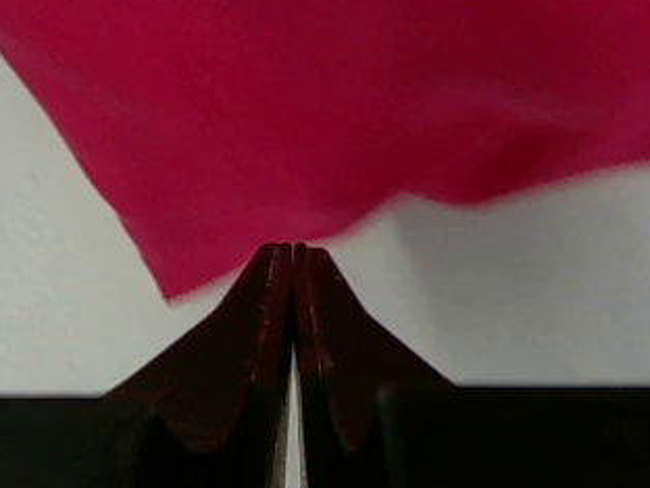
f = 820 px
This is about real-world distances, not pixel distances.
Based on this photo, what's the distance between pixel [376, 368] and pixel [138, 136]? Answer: 11.3cm
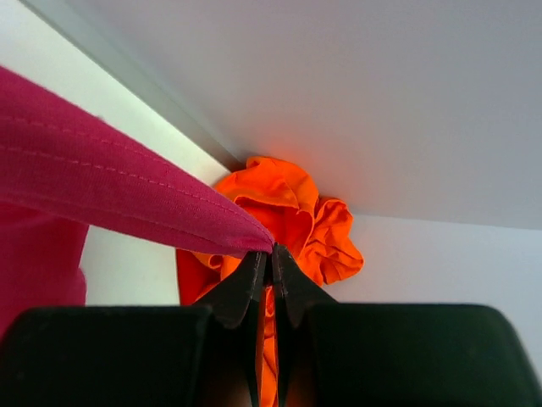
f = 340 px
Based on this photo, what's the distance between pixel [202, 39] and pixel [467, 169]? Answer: 25.4cm
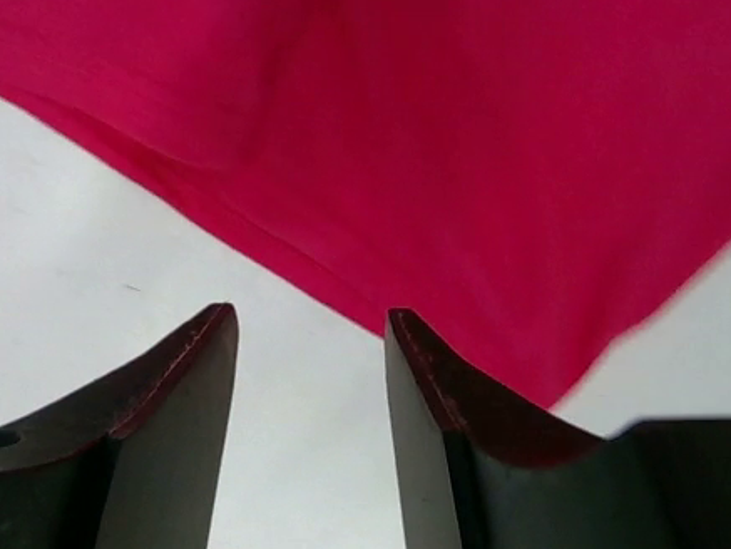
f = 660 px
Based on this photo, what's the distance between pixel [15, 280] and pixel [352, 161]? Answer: 14.9cm
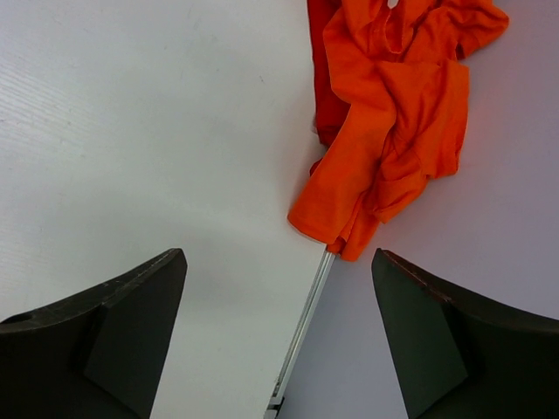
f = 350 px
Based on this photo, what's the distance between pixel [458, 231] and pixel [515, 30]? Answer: 27.6cm
